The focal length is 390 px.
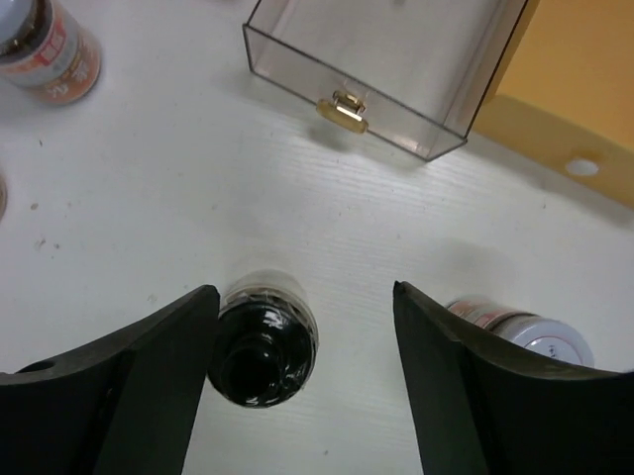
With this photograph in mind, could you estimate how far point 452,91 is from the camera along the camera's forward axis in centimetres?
31.7

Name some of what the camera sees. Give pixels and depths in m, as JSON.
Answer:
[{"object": "black-capped bottle", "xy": [263, 341], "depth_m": 0.174}]

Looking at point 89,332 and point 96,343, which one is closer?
point 96,343

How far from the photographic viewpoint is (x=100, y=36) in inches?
11.27

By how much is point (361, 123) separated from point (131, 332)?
21.3 cm

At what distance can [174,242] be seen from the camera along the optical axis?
0.955ft

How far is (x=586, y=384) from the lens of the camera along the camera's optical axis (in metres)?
0.042

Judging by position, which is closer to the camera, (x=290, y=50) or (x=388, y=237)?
(x=290, y=50)

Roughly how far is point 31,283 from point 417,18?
0.358 meters

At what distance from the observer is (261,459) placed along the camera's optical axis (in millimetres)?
296

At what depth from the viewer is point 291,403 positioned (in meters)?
0.299

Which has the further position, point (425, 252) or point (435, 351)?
point (425, 252)

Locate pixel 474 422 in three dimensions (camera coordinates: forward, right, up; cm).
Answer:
(7.1, 2.9, -3.3)

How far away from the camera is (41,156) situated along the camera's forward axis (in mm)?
281

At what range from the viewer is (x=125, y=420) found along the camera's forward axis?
0.078 meters

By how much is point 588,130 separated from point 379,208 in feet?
0.490

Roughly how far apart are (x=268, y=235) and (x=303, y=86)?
11.4cm

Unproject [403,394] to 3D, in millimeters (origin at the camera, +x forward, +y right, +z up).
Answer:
(309, 67, -122)
